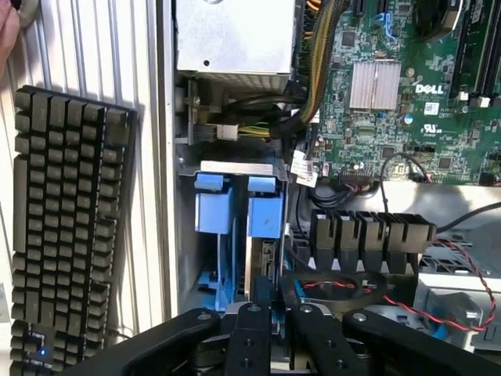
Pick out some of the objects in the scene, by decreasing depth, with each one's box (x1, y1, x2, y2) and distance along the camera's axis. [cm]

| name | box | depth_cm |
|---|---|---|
| black mechanical keyboard | [10, 86, 137, 375] | 33.1 |
| green motherboard | [313, 0, 501, 186] | 30.2 |
| silver heat sink | [349, 61, 402, 110] | 29.4 |
| black yellow cable bundle | [239, 122, 269, 139] | 25.1 |
| black yellow cable bundle | [269, 0, 351, 139] | 21.5 |

